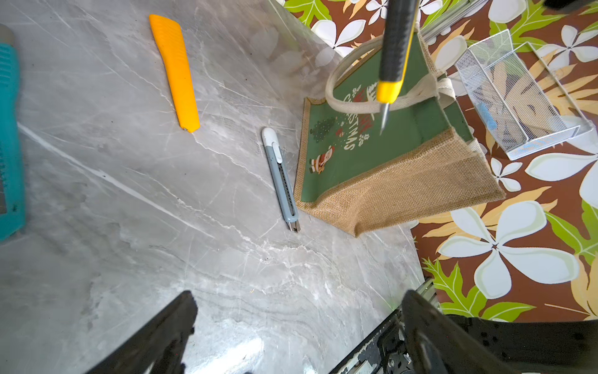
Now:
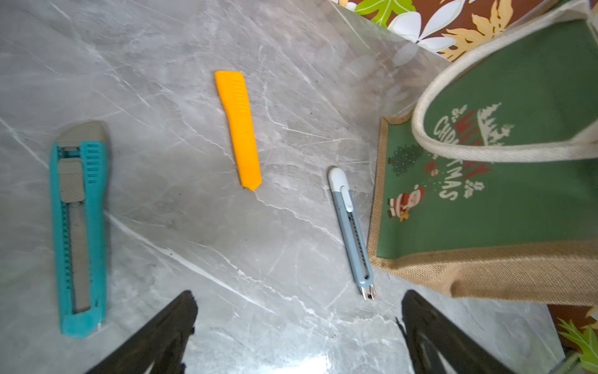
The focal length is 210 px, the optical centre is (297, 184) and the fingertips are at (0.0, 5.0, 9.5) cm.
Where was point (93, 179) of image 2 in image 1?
[3, 82]
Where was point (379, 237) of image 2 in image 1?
[303, 187]
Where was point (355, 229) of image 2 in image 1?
[284, 178]
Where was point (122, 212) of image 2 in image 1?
[40, 127]
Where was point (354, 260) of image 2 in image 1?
[283, 201]
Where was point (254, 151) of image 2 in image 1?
[192, 98]
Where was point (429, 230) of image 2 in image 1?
[337, 172]
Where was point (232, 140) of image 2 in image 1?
[169, 84]
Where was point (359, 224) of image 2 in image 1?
[287, 175]
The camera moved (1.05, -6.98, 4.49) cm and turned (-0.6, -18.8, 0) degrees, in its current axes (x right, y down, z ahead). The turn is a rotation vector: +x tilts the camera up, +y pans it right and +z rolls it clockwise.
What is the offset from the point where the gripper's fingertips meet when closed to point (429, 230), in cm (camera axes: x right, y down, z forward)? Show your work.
Match in image 1: (337, 172)
Lens distortion: small
With the camera's turn undone = (337, 172) rotated by (0.6, 18.8, 0) degrees = (416, 168)
Shift in y = 168 - 230 = -62 px
Pixels from centre = 168 - 184 = -16 px
Depth = (focal length × move down - pixels from centre × move ahead) / shift = (210 × (-6.98) - (-16) × 4.49) / (-62) = (-1465.8 - (-71.84)) / (-62) = -1393.96 / (-62) = 22.5 cm
Right of the camera ≈ 14.1 cm
Down from the camera ≈ 4.6 cm
Offset = (right, down, depth) - fingertips = (14.1, 4.6, 22.5) - (0.0, 5.0, 9.5) = (14.1, -0.4, 13.0) cm
Between the fingers? no
